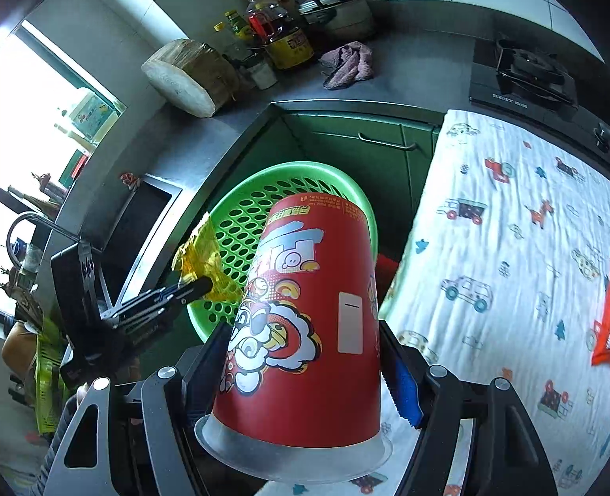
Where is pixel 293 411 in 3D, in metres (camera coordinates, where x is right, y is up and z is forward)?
(-0.004, -0.051, 0.064)

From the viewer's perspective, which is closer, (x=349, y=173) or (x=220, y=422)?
(x=220, y=422)

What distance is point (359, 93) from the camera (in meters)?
0.40

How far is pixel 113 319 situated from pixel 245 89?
66.9cm

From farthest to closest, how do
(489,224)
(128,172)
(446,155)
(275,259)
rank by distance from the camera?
(128,172), (446,155), (489,224), (275,259)

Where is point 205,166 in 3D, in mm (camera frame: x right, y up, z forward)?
(-227, 190, 506)

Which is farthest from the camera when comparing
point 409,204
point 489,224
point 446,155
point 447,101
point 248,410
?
point 409,204

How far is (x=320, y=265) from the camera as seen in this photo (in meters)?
0.10

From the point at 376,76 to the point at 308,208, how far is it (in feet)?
1.57

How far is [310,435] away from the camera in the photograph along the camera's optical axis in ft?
0.19

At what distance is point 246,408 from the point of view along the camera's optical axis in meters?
0.07

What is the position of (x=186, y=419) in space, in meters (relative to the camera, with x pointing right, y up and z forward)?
(-0.037, -0.052, 0.055)

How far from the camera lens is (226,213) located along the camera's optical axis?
0.37 meters

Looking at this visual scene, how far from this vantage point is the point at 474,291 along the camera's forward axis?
0.18 m

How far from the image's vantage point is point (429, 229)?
0.752ft

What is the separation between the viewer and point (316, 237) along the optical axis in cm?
10.4

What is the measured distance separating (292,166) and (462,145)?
0.769 feet

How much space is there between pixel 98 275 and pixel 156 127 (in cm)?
57.5

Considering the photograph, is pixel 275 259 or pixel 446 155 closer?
pixel 275 259

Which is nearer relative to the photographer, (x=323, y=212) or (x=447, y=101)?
(x=323, y=212)

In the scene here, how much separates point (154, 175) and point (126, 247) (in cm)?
28.4

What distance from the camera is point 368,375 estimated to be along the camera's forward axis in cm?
8.1
